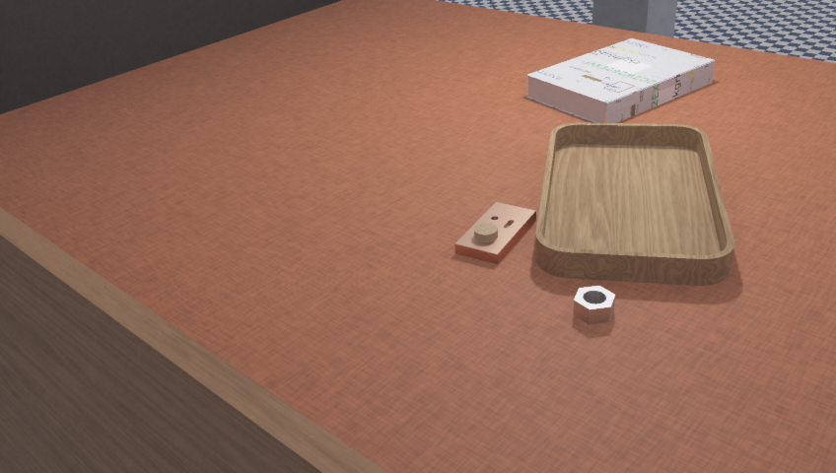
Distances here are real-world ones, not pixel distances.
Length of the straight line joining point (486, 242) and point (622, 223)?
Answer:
14.9 cm
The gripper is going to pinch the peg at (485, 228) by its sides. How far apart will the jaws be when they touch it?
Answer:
2.4 cm
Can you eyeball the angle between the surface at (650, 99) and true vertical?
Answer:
0 deg
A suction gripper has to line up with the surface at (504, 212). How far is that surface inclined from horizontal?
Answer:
0 deg
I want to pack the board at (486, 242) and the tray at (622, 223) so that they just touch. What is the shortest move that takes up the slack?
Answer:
0.5 cm
